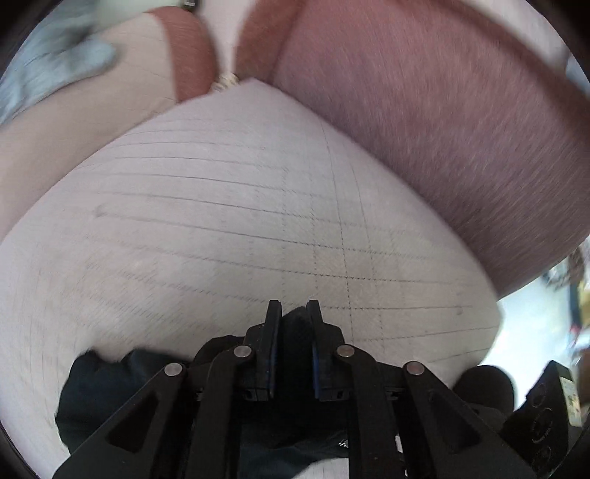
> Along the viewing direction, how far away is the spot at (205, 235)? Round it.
23 centimetres
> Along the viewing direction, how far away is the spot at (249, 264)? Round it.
22 centimetres
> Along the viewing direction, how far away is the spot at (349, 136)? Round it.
40 centimetres
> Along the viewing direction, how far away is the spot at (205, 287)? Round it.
21 centimetres
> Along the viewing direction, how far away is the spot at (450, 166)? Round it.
29 centimetres
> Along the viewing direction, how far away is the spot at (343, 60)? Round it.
31 centimetres
